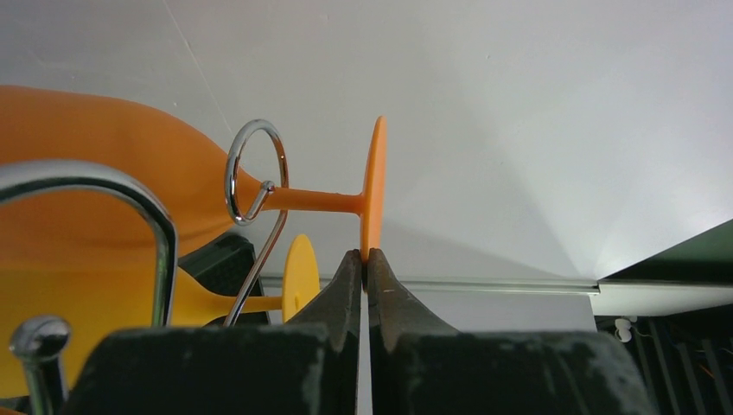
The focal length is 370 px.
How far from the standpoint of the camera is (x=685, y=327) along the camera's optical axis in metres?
1.844

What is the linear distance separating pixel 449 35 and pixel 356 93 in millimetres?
95

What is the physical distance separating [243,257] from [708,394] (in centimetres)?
221.1

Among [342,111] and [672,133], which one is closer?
[342,111]

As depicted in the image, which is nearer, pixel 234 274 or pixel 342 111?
pixel 342 111

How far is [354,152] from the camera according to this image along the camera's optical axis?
41.7 cm

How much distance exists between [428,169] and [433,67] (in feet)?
0.527

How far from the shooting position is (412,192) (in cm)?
49.9

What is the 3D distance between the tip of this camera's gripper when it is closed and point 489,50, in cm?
22.2

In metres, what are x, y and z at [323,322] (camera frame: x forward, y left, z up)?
(0.079, 0.010, -0.024)

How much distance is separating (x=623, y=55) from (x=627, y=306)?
1.835 metres

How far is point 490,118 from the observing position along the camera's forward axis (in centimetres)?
36.5

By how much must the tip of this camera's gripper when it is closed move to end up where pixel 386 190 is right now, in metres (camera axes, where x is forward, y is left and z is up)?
(0.347, -0.021, 0.042)

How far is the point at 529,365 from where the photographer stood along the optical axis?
3.1cm

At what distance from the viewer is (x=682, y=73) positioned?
12.35 inches

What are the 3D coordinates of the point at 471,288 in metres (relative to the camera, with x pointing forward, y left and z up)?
(0.886, -0.235, -0.189)

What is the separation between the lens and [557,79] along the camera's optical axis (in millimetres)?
319

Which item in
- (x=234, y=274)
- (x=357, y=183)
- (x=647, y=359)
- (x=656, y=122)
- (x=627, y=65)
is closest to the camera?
(x=627, y=65)

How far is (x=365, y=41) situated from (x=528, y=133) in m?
0.202

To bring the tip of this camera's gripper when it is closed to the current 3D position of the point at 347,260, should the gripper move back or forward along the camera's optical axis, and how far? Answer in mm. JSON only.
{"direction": "back", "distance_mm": 23}

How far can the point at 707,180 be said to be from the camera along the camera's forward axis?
0.470m

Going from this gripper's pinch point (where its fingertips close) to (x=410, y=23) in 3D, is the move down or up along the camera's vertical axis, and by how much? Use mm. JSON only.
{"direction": "up", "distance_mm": 152}

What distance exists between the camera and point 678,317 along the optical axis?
188.4 cm

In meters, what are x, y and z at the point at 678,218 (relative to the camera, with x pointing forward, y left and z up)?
(0.571, -0.472, -0.015)

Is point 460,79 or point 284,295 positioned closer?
point 284,295

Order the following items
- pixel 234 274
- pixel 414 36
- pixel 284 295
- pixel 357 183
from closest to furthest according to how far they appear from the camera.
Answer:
pixel 284 295 < pixel 414 36 < pixel 357 183 < pixel 234 274

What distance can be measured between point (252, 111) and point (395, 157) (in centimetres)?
16.2
